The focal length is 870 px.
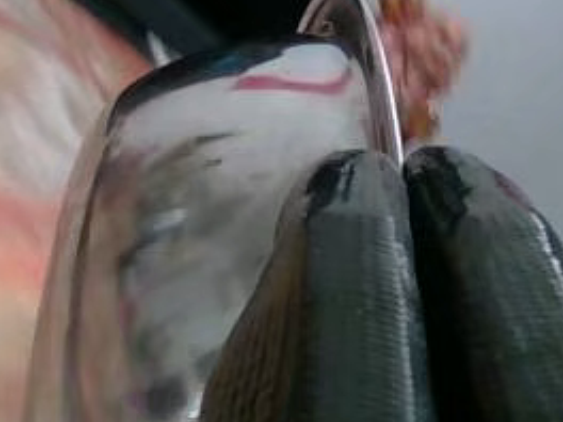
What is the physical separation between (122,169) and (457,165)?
74 millimetres

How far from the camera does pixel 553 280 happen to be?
2.64 inches

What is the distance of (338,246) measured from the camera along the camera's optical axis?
0.225 feet

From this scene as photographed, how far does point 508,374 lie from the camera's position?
0.06m

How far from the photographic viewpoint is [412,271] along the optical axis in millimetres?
70

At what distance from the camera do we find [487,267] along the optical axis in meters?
0.07

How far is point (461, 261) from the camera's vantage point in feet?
0.23

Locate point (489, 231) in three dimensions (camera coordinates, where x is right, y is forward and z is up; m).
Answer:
(0.017, 0.072, -0.002)

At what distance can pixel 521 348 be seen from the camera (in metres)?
0.06

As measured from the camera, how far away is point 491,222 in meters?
0.07

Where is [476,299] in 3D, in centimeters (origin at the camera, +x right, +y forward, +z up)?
(1.5, 6.7, -0.7)

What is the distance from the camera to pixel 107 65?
793mm

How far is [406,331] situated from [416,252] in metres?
0.01

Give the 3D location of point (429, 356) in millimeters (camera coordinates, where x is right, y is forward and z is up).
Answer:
(12, 69, -11)
